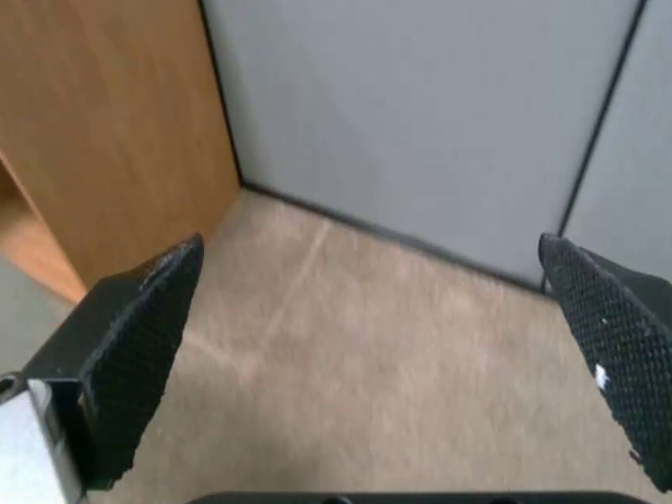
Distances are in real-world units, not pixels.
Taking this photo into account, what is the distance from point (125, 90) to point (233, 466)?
1.168 feet

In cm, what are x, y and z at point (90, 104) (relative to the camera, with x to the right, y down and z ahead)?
(-26.6, -12.0, 40.8)

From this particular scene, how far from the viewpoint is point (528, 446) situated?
442 millimetres

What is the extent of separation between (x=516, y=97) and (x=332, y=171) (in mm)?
276

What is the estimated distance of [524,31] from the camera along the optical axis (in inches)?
13.63

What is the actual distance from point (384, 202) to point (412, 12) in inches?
9.09

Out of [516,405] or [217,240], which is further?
[217,240]

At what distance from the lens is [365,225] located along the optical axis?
2.065 feet

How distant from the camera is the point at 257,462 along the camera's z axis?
0.454m

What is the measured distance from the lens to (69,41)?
0.375 m

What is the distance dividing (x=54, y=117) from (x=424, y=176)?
42.3 cm

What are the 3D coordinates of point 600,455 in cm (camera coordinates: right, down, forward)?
(30.0, 17.4, 43.2)

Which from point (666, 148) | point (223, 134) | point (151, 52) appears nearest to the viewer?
point (666, 148)

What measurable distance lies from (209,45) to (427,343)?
0.444 metres

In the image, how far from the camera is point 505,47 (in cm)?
36.2

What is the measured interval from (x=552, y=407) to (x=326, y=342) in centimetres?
28.9

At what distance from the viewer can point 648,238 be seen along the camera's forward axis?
414mm

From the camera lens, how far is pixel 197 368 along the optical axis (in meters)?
0.523

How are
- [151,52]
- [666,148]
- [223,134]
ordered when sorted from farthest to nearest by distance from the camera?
[223,134] > [151,52] > [666,148]

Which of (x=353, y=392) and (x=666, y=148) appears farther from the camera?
(x=353, y=392)

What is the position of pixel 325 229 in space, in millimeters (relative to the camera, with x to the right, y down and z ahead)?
(-18, -29, 649)

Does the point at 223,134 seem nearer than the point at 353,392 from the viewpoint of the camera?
No

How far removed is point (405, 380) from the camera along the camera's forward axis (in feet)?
1.625
